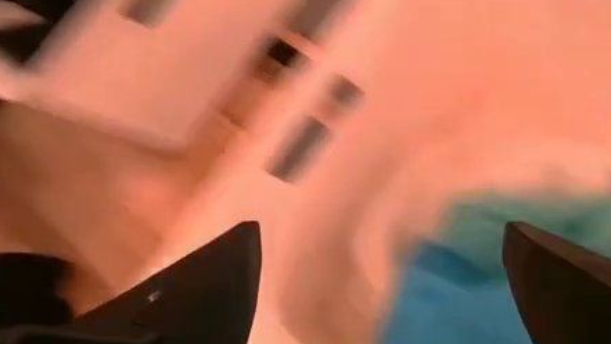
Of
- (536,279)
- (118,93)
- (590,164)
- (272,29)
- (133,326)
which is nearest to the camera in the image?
(133,326)

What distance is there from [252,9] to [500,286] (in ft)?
1.26

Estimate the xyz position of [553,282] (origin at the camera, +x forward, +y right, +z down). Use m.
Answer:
(0.082, 0.047, 0.021)

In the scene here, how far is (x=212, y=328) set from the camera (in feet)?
0.26

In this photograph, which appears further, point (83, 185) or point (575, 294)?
point (83, 185)

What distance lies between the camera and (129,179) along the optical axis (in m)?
0.56

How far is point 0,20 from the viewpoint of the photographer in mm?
451

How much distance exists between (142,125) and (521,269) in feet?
1.42

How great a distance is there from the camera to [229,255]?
87 mm

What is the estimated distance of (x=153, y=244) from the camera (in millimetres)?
516

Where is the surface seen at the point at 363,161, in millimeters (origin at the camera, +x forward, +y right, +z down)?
(358, 47, -8)

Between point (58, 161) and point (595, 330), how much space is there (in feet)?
2.11

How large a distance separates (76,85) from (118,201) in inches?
8.07

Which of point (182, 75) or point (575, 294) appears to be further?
point (182, 75)

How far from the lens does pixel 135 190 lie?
55.1cm

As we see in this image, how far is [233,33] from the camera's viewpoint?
1.633ft

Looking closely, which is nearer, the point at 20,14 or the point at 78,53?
the point at 78,53

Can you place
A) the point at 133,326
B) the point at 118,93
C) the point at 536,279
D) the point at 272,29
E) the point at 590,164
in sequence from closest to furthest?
1. the point at 133,326
2. the point at 536,279
3. the point at 590,164
4. the point at 118,93
5. the point at 272,29

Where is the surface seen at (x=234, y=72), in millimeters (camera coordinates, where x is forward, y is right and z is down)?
(544, -83, -118)

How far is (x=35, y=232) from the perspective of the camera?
1.860ft

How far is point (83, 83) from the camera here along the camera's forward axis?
1.256ft

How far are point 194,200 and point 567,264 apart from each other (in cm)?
47.8

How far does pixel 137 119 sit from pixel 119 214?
0.461ft
